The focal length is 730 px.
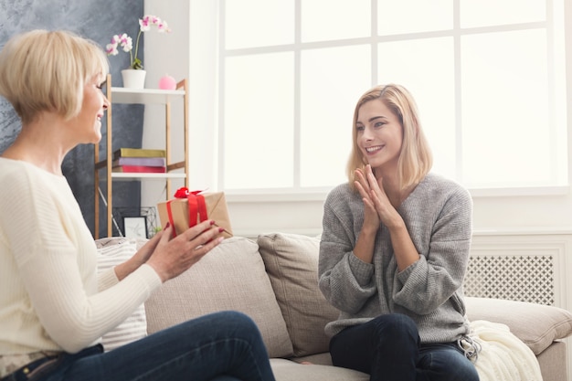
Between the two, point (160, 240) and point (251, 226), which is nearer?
point (160, 240)

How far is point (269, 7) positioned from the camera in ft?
14.4

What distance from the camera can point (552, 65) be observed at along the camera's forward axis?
3.82 m

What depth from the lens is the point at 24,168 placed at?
147 cm

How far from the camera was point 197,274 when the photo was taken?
2.46m

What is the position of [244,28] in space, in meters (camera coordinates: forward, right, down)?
(4.45, -0.25, -0.99)

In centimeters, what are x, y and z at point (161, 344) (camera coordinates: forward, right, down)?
(153, -26, 32)

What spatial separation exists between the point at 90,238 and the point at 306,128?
2819mm

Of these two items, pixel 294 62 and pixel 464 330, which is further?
pixel 294 62

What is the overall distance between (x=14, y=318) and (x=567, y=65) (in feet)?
10.1

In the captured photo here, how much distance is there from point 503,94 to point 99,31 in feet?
7.71

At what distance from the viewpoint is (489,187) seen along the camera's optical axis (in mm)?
3809

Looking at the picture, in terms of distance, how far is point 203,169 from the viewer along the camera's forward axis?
4344 mm

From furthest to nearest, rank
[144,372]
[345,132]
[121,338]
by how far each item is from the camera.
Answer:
[345,132], [121,338], [144,372]

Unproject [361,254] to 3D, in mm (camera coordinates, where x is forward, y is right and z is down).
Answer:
(2326, 241, 204)

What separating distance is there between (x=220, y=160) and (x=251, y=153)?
0.65 ft

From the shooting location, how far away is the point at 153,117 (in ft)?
14.7

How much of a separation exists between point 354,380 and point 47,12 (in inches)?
114

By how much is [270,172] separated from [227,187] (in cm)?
28

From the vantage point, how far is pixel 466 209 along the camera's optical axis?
7.72 ft

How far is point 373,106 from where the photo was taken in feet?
8.11

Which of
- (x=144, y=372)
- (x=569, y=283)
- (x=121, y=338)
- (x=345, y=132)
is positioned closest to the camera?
(x=144, y=372)

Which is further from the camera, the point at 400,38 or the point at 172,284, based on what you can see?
the point at 400,38
